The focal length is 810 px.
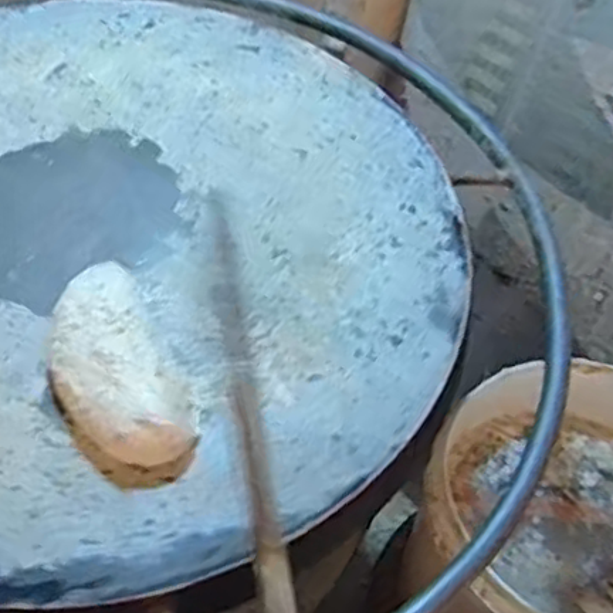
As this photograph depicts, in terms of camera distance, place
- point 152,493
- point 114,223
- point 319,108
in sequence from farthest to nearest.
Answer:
1. point 319,108
2. point 114,223
3. point 152,493

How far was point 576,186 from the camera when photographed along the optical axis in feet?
3.284

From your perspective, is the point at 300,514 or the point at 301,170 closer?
the point at 300,514

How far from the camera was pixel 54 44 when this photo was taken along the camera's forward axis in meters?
0.809

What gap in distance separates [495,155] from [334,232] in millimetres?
216

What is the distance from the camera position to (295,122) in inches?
30.33

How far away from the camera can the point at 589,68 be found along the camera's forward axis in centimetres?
93.3

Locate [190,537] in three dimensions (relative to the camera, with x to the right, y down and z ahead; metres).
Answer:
(-0.076, 0.150, 0.508)

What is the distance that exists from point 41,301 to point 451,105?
0.461 m

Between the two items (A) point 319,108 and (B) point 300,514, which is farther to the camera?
(A) point 319,108

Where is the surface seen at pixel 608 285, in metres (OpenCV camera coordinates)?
(0.347, -0.019, 1.008)

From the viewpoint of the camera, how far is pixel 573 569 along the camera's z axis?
2.610ft

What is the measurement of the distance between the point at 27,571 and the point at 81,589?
0.121 ft

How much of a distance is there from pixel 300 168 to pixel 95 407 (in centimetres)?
31.3

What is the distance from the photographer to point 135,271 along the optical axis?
63.1 centimetres

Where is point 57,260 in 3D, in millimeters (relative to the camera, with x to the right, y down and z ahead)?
(-202, -36, 640)

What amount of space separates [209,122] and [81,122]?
11.7cm

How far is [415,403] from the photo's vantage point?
0.592 m

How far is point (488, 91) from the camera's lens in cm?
103.1

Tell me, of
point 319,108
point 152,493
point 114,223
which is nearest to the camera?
point 152,493

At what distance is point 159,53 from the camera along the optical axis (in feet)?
2.669

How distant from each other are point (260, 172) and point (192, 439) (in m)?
0.277
